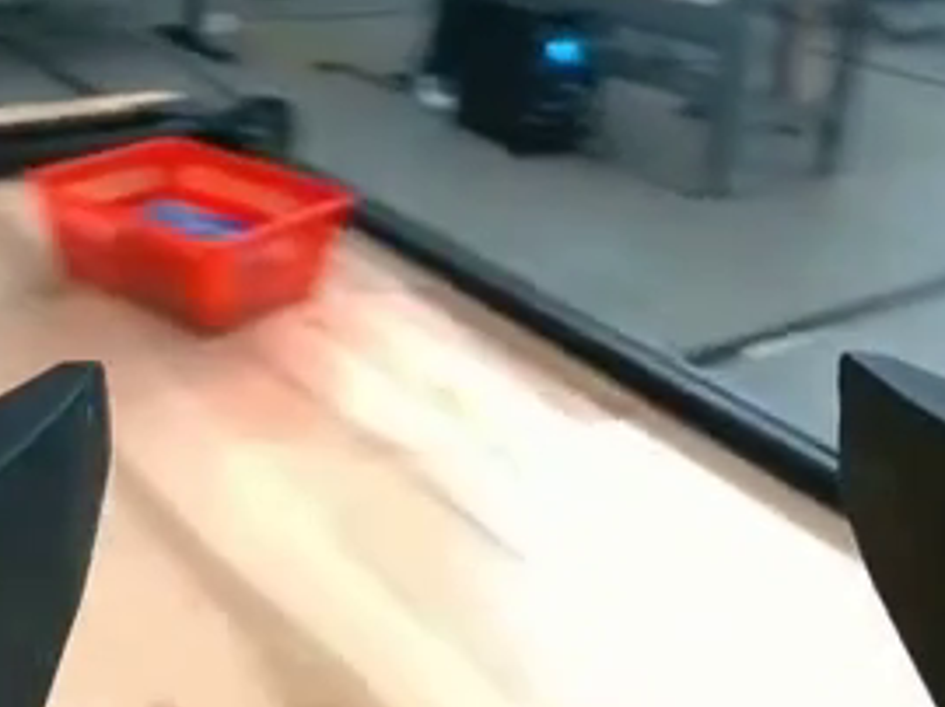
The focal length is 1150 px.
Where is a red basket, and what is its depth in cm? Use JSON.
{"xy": [211, 281], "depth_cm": 57.7}
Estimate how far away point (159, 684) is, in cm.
35.6
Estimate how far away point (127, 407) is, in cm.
51.5
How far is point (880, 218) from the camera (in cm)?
340.8
